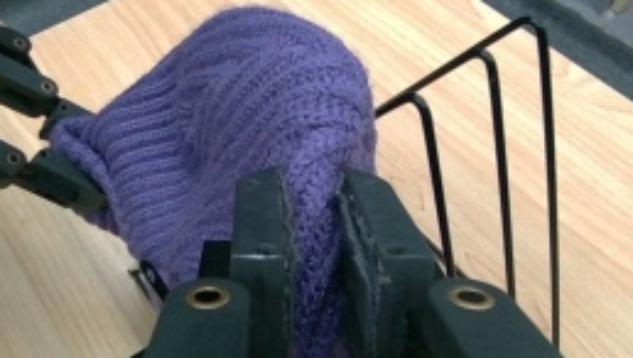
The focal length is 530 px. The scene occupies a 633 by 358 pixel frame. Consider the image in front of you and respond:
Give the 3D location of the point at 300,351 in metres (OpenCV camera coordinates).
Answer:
(-0.003, 0.031, 0.095)

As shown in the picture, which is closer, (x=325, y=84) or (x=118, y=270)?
(x=325, y=84)

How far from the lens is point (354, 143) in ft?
0.416

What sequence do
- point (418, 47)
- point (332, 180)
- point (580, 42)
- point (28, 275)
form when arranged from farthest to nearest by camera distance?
1. point (580, 42)
2. point (418, 47)
3. point (28, 275)
4. point (332, 180)

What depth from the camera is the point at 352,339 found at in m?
0.091

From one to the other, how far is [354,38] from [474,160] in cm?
14.3

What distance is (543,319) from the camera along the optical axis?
316 mm

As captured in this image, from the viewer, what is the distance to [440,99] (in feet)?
1.334

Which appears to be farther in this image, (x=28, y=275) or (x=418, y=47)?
(x=418, y=47)

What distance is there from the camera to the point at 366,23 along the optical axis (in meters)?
0.450

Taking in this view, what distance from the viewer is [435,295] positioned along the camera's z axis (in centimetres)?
7.3

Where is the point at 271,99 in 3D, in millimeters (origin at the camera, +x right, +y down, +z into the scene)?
(-11, -20, 132)

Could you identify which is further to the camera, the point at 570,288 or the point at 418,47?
the point at 418,47

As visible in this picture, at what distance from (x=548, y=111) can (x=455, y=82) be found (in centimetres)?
21.9

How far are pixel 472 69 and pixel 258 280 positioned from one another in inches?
15.09

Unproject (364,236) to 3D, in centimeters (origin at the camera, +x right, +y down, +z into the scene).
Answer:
(0.8, 0.9, 8.7)

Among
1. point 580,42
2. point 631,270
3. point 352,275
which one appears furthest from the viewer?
point 580,42

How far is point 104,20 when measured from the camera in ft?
1.430

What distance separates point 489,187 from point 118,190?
25.5cm

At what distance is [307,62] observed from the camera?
13.6 cm

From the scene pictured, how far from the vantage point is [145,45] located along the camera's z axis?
1.390ft

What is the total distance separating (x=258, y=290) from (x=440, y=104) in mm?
348

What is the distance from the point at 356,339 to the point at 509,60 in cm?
39.2
